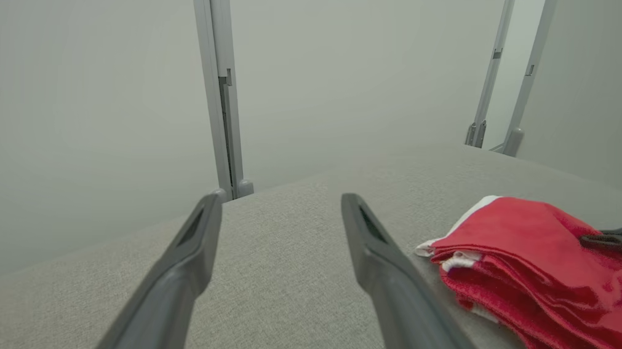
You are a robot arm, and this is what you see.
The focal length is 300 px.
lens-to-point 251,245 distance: 311 mm.
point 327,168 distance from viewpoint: 883 mm.
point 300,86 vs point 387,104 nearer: Point 300,86.
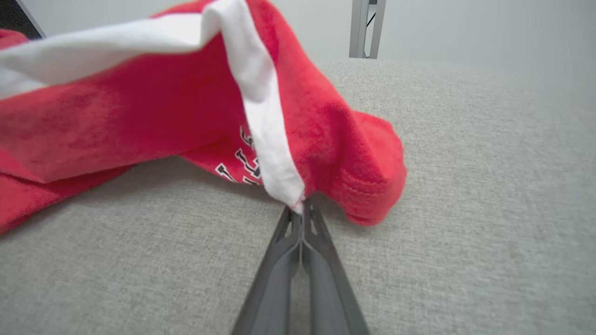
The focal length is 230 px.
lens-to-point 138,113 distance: 92 mm.
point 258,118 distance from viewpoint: 77 mm.
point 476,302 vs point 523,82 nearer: Point 476,302.
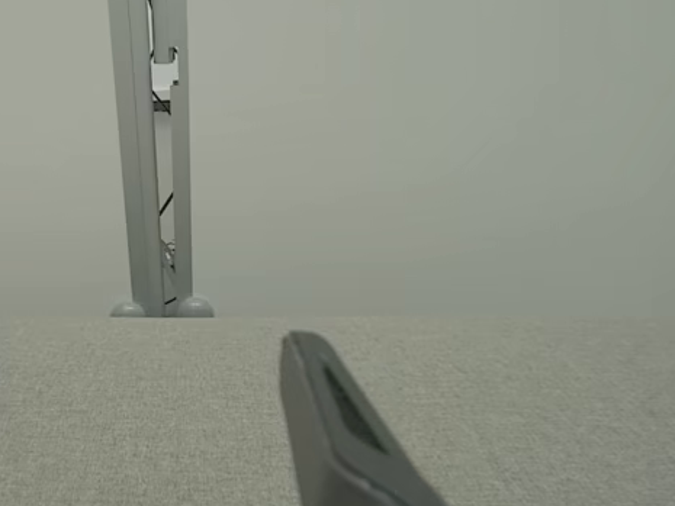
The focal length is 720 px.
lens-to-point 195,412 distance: 346 mm.
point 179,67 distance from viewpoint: 675 mm.
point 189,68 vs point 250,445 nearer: Point 250,445.
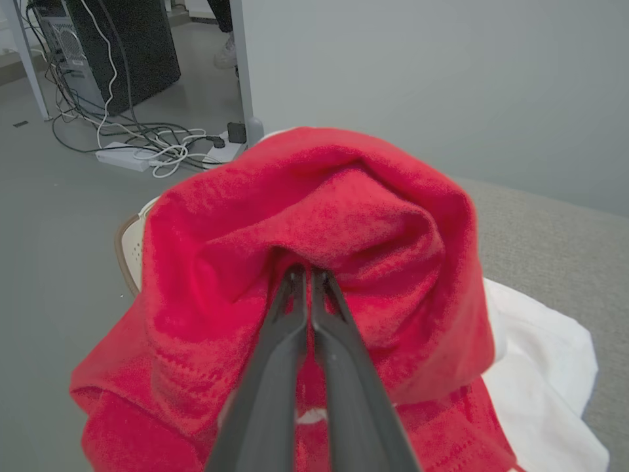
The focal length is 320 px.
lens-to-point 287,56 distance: 636 mm.
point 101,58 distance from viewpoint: 1207 mm.
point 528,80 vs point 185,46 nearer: Point 528,80.
